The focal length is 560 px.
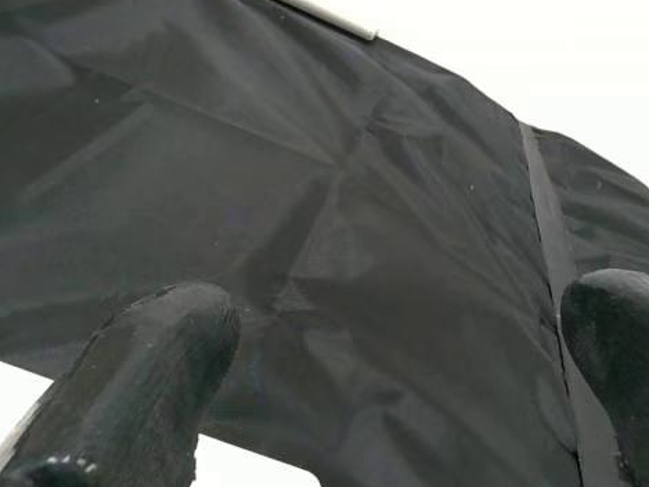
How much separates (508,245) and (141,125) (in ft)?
0.632

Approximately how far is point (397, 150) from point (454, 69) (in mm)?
202

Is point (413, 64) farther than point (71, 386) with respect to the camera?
Yes

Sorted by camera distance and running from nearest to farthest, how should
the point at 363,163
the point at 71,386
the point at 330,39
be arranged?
1. the point at 71,386
2. the point at 363,163
3. the point at 330,39

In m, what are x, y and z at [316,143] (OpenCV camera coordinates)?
(-0.004, -0.053, 0.295)

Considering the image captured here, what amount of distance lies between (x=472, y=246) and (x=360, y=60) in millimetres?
203

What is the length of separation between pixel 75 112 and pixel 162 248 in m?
0.082

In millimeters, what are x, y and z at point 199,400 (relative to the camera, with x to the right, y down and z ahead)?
(-18, 23, 84)

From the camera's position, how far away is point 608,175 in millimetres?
441

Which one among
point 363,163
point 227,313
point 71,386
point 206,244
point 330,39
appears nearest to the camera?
point 71,386

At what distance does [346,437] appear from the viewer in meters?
0.165

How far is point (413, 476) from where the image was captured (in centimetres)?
16.2

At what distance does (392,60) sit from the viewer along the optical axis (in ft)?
1.473

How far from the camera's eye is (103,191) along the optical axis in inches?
8.20

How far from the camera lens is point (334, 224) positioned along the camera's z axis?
0.247 meters

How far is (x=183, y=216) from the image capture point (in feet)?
0.711

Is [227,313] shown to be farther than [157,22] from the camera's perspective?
No

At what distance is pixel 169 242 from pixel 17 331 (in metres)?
0.063

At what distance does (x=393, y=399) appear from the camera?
0.597ft

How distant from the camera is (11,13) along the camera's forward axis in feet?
0.905

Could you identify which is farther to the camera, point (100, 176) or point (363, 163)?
point (363, 163)

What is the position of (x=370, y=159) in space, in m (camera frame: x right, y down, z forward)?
(0.025, -0.046, 0.302)

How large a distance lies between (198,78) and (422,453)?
0.734 ft
